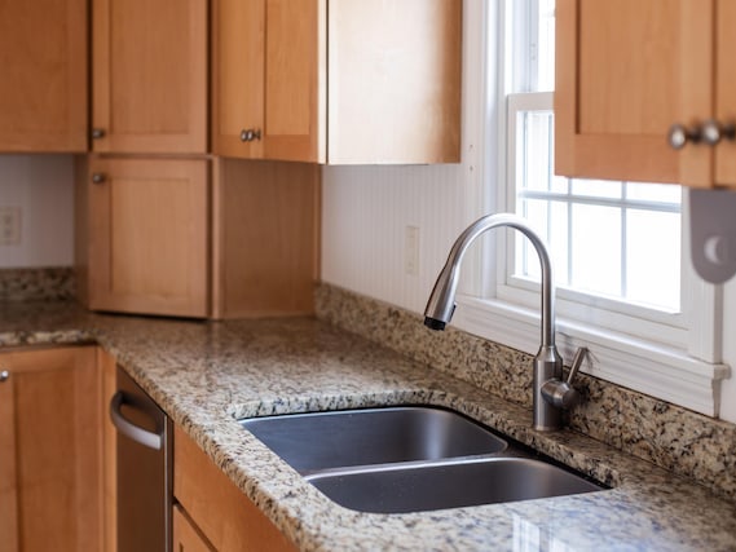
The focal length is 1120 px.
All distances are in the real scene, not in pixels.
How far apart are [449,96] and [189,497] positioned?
3.19 ft

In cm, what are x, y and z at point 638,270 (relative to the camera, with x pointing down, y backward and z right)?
(-1, -194, 47)

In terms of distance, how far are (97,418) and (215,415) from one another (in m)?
1.06

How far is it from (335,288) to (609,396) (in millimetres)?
1317

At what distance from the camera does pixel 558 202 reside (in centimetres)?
217

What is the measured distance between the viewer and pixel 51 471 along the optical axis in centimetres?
299

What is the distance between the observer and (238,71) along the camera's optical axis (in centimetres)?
275

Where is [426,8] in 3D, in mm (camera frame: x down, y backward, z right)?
(-552, -2317, 120)

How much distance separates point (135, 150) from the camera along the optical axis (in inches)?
121

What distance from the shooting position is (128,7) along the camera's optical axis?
3028mm

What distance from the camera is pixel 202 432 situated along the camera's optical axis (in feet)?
6.31

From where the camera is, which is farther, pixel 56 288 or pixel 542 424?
pixel 56 288

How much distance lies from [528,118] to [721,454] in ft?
2.84

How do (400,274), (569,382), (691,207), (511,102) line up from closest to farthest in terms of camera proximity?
(691,207)
(569,382)
(511,102)
(400,274)

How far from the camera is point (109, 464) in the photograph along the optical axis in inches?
115

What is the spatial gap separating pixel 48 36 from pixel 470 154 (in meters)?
1.39

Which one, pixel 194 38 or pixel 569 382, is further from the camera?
pixel 194 38

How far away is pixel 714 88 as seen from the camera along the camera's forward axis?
1.17 metres

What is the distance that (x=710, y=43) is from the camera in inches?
46.3

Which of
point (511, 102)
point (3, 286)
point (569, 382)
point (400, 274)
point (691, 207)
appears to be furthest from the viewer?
point (3, 286)

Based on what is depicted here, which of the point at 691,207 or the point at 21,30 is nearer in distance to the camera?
the point at 691,207

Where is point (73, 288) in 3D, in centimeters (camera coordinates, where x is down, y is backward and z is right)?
(4, -348, -92)

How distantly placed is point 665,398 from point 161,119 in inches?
69.6
